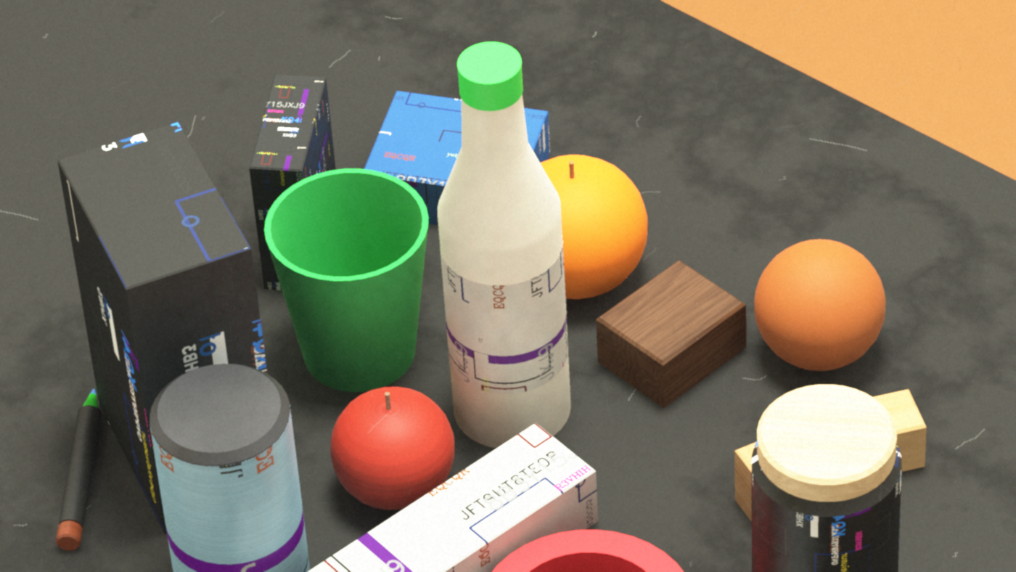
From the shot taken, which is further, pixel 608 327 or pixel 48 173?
pixel 48 173

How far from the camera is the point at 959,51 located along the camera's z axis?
127.98 inches

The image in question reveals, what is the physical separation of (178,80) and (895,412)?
487 mm

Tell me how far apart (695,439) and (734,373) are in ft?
0.166

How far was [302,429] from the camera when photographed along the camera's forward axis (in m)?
1.986

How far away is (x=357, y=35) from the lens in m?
2.206

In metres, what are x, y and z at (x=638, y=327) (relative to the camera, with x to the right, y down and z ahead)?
(0.066, 0.021, 1.979)

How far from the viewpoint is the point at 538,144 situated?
82.41 inches

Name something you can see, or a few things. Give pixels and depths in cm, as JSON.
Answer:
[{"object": "bottle", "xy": [502, 263], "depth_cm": 187.9}, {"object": "ball", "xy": [819, 305], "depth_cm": 195.2}]

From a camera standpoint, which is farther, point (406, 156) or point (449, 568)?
point (406, 156)

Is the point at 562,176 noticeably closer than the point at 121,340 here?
No

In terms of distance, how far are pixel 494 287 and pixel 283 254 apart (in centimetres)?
14.3

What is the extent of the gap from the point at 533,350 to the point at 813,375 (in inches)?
6.37

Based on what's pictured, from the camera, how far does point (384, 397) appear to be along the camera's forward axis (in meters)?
1.921

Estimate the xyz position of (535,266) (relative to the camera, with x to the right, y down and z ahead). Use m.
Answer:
(0.014, -0.009, 1.888)

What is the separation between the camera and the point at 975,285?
2.038 meters

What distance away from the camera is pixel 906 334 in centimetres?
201.4

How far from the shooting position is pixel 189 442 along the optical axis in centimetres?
181.3
